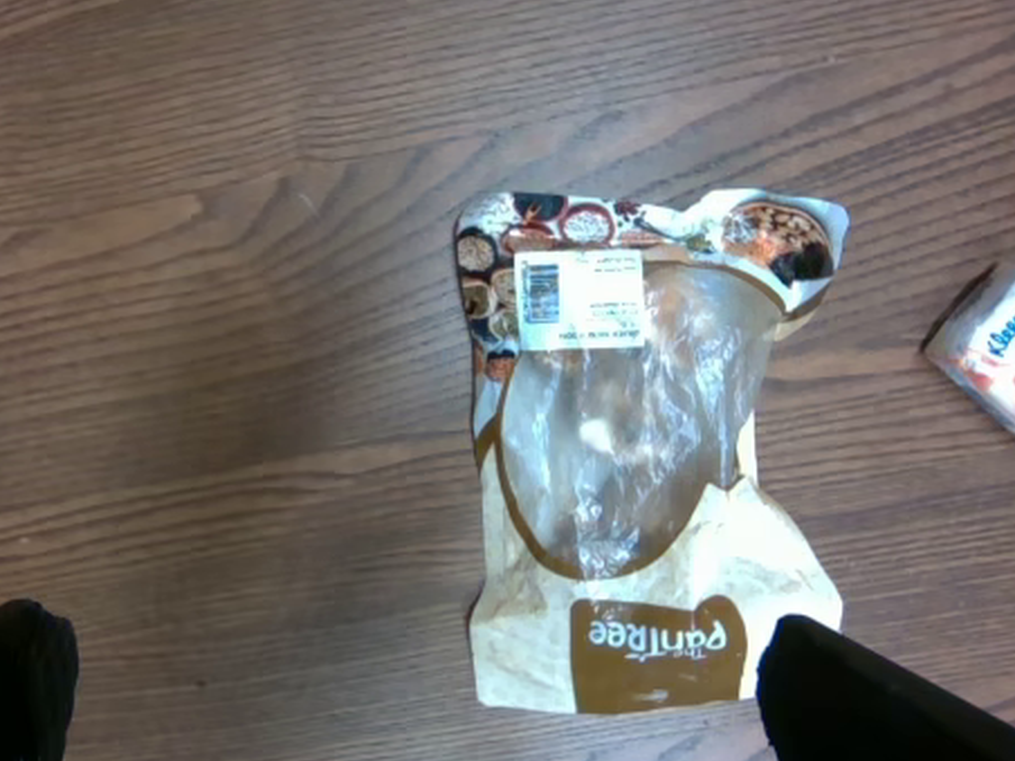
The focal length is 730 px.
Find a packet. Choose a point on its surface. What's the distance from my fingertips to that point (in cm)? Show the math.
Where the fingertips would meet: at (399, 645), depth ≈ 9.5 cm
Packet: at (634, 299), depth ≈ 27.8 cm
Ahead = object depth − fingertip depth = 27.8 − 9.5 = 18.3 cm
Right of the fingertips ≈ 8.8 cm
Down from the fingertips ≈ -6.7 cm
Total distance = √(ahead² + right² + down²) = √(18.3² + 8.8² + (-6.7)²) = 21.4 cm
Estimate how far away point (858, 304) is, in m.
0.315
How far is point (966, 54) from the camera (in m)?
0.306
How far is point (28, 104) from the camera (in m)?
0.316
